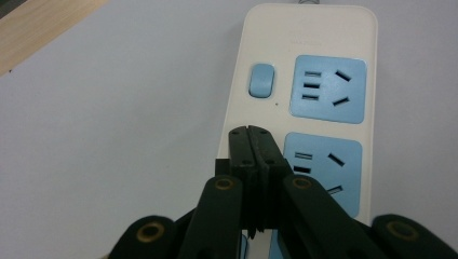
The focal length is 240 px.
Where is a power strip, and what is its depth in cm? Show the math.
Pixel: (302, 90)
Endpoints: (227, 109), (372, 115)
Size in pixels = sqrt((372 - 227)^2 + (115 - 109)^2) = 145 px
Actual size ≈ 7.0 cm
Depth = focal length * actual size / size in pixels = 240 * 7.0 / 145 = 11.6 cm
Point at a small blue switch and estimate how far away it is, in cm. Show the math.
Pixel: (261, 82)
Endpoints: (259, 98), (264, 63)
Size in pixels = sqrt((264 - 259)^2 + (98 - 63)^2) = 35 px
Actual size ≈ 1.9 cm
Depth = focal length * actual size / size in pixels = 240 * 1.9 / 35 = 13.0 cm
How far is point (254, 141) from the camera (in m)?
0.088
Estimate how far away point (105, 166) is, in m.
0.157
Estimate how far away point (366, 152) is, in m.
0.105
